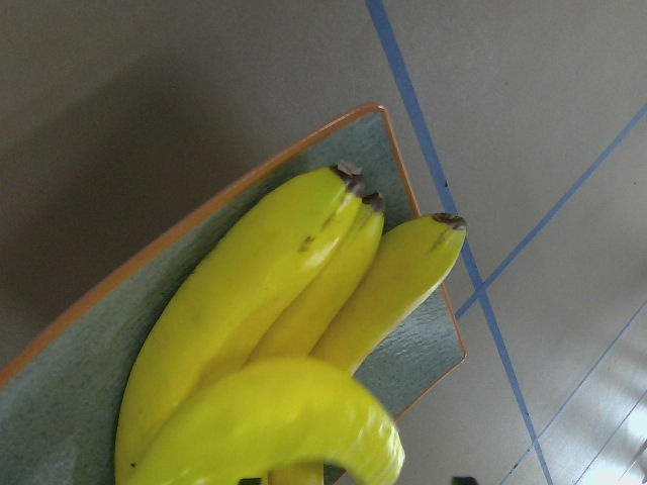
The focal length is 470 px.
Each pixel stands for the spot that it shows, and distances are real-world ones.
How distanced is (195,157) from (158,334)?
89 mm

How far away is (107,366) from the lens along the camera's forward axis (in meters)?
0.18

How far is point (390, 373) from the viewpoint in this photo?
30.1 centimetres

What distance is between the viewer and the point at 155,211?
0.23 m

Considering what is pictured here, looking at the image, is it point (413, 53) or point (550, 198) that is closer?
point (413, 53)

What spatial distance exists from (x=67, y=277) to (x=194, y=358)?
0.264ft

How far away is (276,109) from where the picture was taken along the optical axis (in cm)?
24.1

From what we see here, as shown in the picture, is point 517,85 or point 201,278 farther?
point 517,85

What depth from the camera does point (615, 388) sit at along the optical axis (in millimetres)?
840

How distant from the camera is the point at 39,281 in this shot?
207 millimetres

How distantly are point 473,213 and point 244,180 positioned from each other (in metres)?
0.25

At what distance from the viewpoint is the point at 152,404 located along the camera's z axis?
179 millimetres

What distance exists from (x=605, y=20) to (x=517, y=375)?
1.259ft

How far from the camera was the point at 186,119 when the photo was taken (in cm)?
21.7

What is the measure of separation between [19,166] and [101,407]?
0.10 metres

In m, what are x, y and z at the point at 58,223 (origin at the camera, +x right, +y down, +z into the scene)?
(-0.115, -0.009, 0.202)

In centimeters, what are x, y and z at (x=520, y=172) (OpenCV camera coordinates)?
(16.5, -6.1, 39.3)

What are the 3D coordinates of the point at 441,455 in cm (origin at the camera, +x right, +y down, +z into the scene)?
(13.1, 23.5, 52.3)

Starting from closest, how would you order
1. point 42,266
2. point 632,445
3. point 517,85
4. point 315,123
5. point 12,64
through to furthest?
point 12,64 → point 42,266 → point 315,123 → point 517,85 → point 632,445

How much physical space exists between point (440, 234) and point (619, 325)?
25.99 inches

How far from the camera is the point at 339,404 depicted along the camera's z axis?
0.19 meters

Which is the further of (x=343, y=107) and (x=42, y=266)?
(x=343, y=107)

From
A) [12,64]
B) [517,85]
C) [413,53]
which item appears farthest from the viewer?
[517,85]
